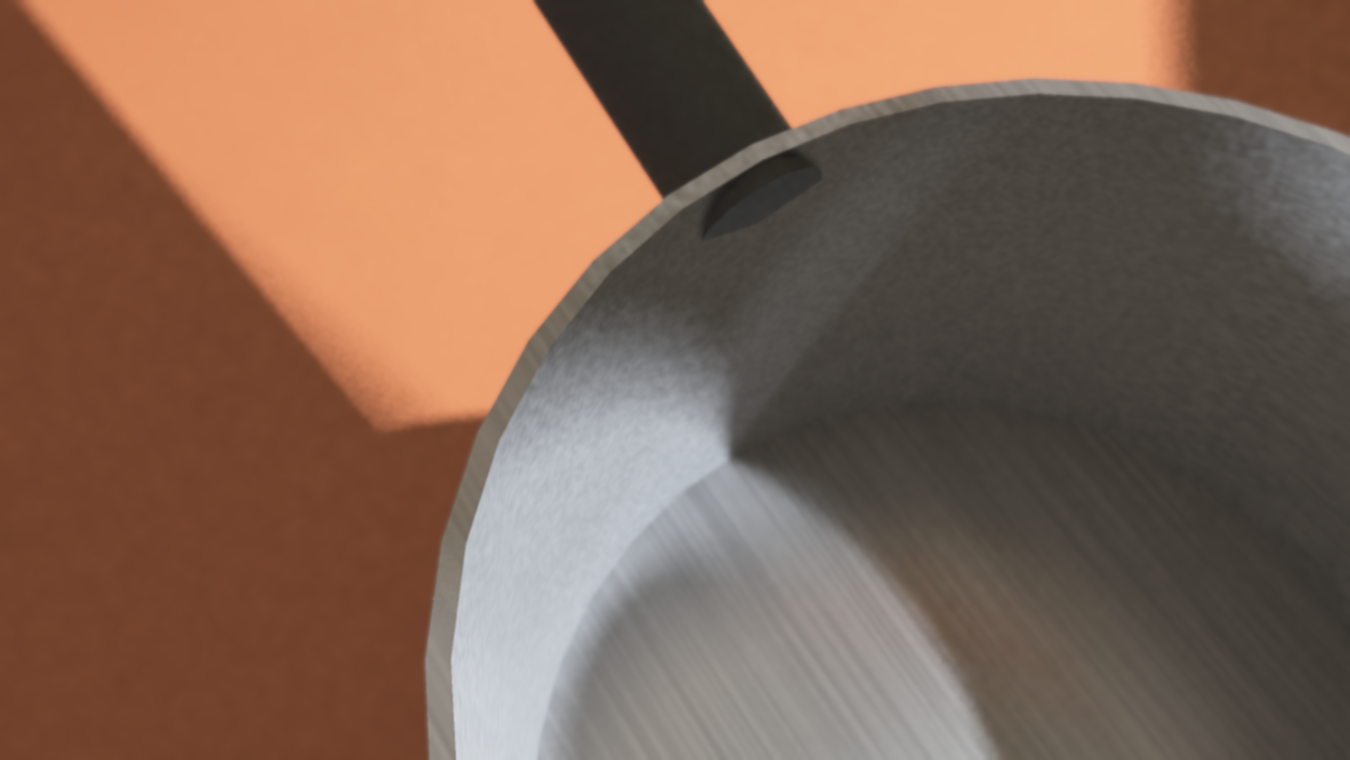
Along the camera's viewing axis, the spot at (638, 126) is 20.3 centimetres out.
The spot at (1245, 667) has a depth from the camera of 25.5 centimetres.
Going straight from the spot at (1266, 495) to the spot at (763, 372) covers 9.9 centimetres.
